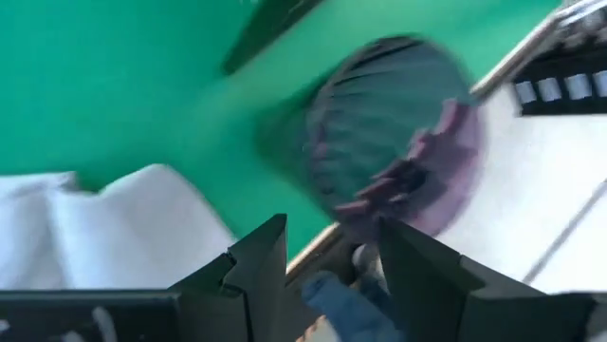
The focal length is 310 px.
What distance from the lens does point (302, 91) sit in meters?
0.279

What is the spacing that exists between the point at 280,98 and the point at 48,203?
0.186 metres

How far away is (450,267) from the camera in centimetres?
6.8

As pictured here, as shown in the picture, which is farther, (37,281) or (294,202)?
(294,202)

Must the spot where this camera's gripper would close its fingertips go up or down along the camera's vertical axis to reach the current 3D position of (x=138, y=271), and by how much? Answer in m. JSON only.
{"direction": "down", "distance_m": 0.048}

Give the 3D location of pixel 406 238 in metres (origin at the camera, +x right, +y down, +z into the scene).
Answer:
(0.028, 0.018, 0.084)

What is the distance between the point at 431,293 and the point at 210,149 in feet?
0.718

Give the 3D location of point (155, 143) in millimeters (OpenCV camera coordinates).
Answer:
(-117, -23, 236)

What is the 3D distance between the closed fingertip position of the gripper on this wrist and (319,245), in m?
0.209

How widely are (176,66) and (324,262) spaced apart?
0.226m

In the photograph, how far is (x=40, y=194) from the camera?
0.658 ft

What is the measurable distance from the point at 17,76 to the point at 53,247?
114 mm

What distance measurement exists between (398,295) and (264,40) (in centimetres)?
23.5

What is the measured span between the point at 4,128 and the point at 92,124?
0.048 m

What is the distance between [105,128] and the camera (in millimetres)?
221

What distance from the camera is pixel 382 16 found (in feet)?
0.980

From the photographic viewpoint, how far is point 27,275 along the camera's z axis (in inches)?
7.88

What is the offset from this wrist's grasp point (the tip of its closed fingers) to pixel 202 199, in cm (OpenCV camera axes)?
(-9.6, 0.2, 14.4)

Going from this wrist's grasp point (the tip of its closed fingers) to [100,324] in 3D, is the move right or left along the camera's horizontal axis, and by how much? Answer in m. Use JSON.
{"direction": "left", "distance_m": 0.035}

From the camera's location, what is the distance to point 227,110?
25.6 centimetres

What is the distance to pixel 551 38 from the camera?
1.208ft

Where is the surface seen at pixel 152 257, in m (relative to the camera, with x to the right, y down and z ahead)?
(-0.108, 0.059, 0.214)

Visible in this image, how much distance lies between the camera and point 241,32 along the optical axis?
0.250 m

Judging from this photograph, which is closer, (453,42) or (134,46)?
(134,46)

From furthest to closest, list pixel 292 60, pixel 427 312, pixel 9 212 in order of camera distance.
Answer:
pixel 292 60 > pixel 9 212 > pixel 427 312

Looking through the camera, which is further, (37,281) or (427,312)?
(37,281)

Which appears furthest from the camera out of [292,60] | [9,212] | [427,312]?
[292,60]
